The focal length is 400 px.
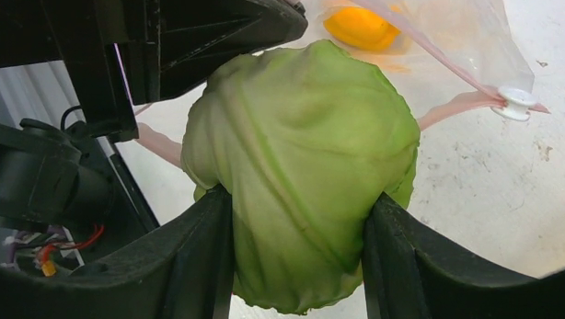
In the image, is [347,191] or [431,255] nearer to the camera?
[431,255]

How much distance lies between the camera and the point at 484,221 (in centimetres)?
36.0

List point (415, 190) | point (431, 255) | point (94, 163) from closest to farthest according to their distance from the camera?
1. point (431, 255)
2. point (415, 190)
3. point (94, 163)

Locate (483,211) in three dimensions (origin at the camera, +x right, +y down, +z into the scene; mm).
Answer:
(188, 49, 362)

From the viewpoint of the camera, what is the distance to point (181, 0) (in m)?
0.129

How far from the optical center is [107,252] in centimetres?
43.0

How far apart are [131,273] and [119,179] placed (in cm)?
41.3

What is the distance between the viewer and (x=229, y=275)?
12.7 cm

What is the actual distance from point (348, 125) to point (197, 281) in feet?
0.202

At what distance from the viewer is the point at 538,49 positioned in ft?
1.301

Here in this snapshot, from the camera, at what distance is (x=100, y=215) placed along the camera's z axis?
0.427m

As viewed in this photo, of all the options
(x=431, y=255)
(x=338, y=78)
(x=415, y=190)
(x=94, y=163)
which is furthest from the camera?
(x=94, y=163)

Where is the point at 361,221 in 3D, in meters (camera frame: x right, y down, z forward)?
(0.025, 0.019, 0.123)

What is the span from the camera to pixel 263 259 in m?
0.123

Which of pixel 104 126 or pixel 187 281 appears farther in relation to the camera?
pixel 104 126

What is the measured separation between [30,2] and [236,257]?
9.0 cm

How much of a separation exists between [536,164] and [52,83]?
56.6 cm

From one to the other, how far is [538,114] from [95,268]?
421mm

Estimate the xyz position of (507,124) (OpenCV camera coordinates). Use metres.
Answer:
(0.223, -0.035, 0.380)

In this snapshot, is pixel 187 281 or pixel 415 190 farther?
pixel 415 190

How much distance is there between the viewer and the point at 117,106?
138mm

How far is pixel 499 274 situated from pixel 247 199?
0.072m

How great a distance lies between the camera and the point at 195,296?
90 millimetres
